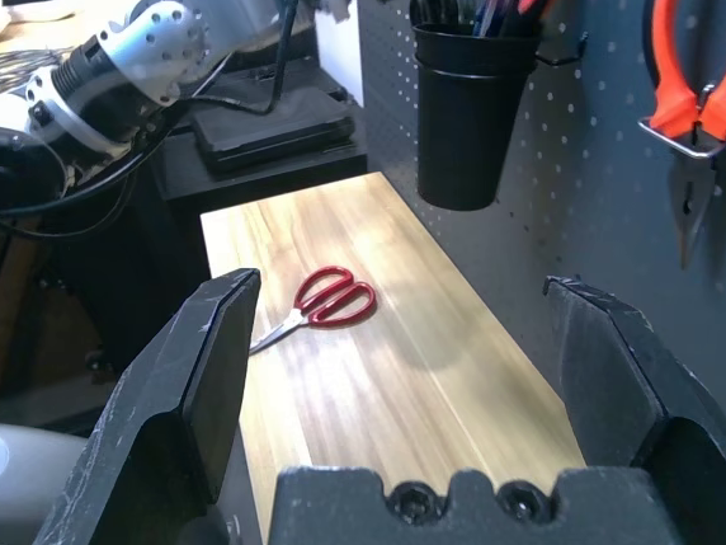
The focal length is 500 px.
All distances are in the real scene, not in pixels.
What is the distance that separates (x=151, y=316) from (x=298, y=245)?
1.922 ft

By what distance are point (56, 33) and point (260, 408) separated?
1113 mm

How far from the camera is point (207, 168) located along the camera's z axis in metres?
1.079

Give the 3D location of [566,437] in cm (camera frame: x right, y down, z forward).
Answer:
(18.1, 14.7, 44.5)

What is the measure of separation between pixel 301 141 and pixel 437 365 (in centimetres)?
72.7

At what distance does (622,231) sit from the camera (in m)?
0.341

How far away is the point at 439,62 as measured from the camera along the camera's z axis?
0.313 m

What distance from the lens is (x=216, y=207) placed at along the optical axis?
103.8 cm

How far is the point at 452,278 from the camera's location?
61.7cm

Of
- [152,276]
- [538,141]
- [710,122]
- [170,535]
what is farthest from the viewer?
[152,276]

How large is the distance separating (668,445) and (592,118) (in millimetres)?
308

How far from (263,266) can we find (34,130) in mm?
333

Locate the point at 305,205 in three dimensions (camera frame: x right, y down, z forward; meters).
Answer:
(-0.089, -0.102, 0.765)

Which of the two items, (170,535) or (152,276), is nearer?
(170,535)

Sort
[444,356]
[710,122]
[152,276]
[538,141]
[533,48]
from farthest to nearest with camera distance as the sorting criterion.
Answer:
[152,276] → [444,356] → [538,141] → [533,48] → [710,122]

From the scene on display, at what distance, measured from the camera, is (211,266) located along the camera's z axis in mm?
658

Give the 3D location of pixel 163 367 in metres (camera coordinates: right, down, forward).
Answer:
(-0.034, 0.016, 0.085)

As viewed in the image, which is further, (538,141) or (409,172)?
(409,172)

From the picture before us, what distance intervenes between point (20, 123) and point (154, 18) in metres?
0.126

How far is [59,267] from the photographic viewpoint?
3.209 feet

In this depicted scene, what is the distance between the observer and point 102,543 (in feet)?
0.206

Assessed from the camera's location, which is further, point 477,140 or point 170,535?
point 477,140

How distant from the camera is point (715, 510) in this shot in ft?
0.231
